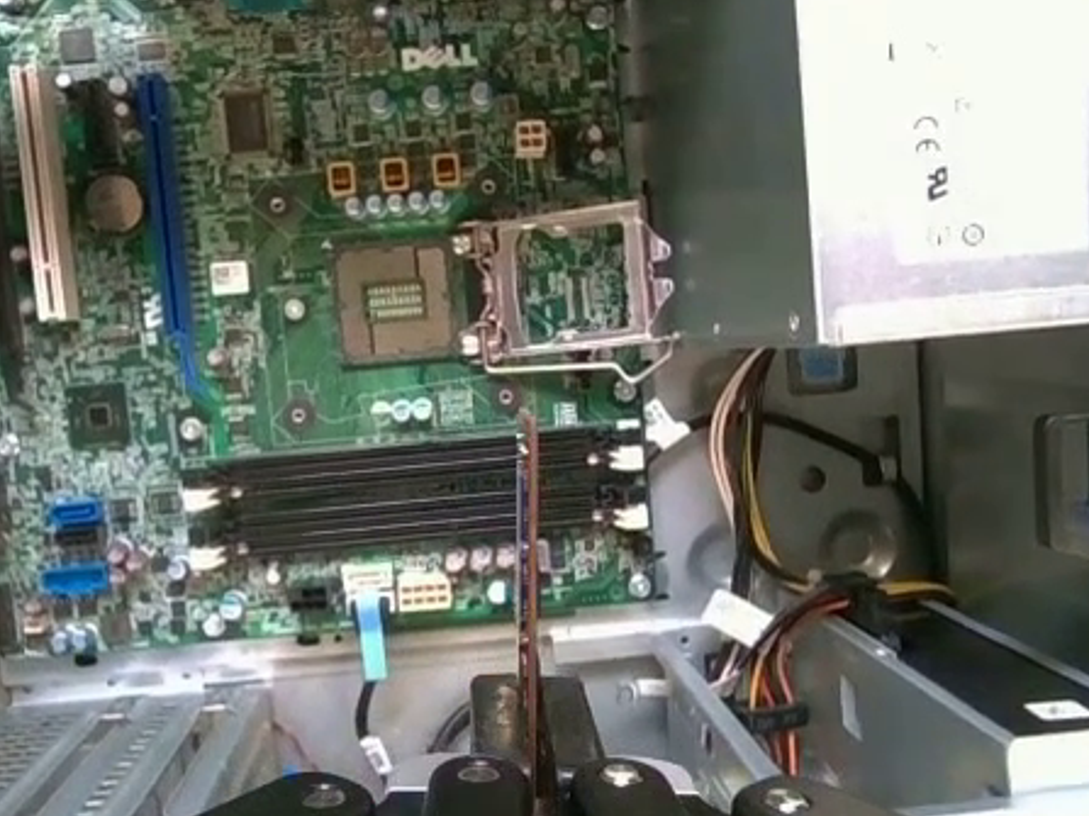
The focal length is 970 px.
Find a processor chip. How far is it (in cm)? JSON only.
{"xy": [391, 288], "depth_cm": 34.4}
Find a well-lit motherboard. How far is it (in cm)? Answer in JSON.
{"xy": [232, 334], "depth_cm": 34.6}
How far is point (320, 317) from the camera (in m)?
0.346
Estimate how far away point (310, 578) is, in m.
0.352
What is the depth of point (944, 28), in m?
0.202
